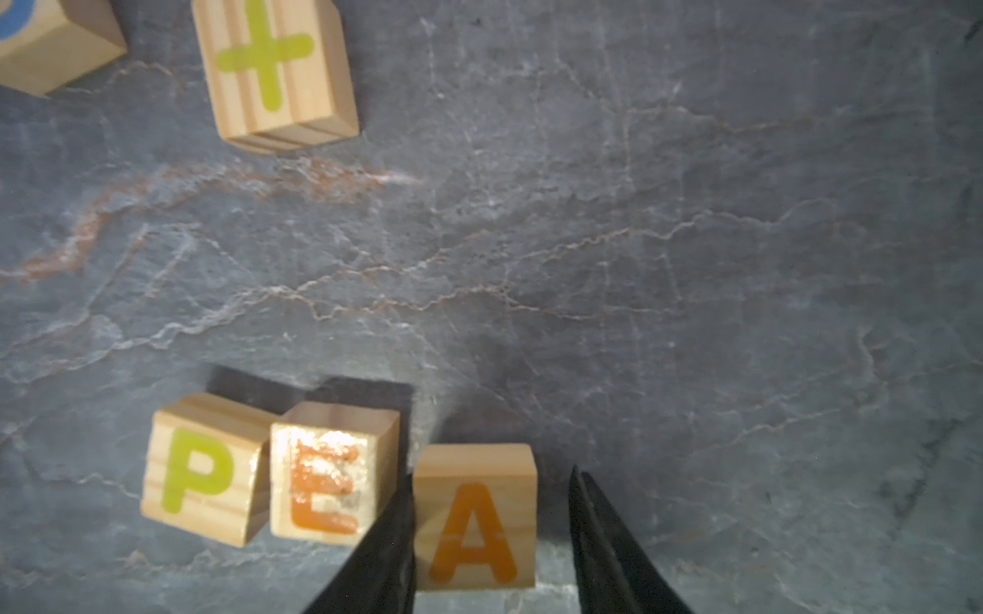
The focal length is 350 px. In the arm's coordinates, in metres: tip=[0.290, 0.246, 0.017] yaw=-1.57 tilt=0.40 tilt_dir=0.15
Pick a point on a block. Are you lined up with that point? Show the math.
Block: pixel (472, 482)
Spot straight below the gripper: (494, 496)
Offset right in the picture ≈ -0.004 m
Offset up in the picture ≈ 0.012 m
Picture right, in the arm's axes = (cos(yaw), sin(yaw)) = (cos(-1.57), sin(-1.57)) = (0.001, -1.000)
Picture up, in the arm's axes = (-sin(yaw), cos(yaw)) = (1.000, 0.001)
Move = offset right × picture right + offset up × picture up = -0.004 × (0.001, -1.000) + 0.012 × (1.000, 0.001) = (0.012, 0.004) m
Goal = tip + move = (0.290, 0.246) + (0.012, 0.004) = (0.302, 0.250) m
Distance to move = √(0.012² + 0.004²) = 0.013 m
Lined up (within 0.02 m)? 0.013 < 0.02, so yes
